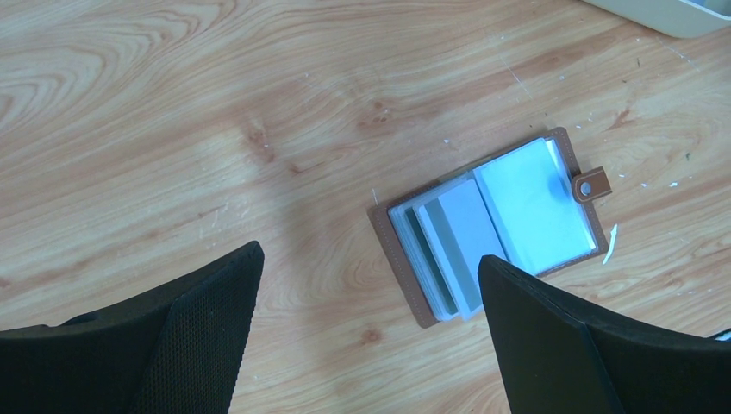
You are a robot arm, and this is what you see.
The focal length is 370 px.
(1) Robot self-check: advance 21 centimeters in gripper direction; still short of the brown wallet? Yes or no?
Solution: No.
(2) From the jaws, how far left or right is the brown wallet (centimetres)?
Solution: Right: 15.5 centimeters.
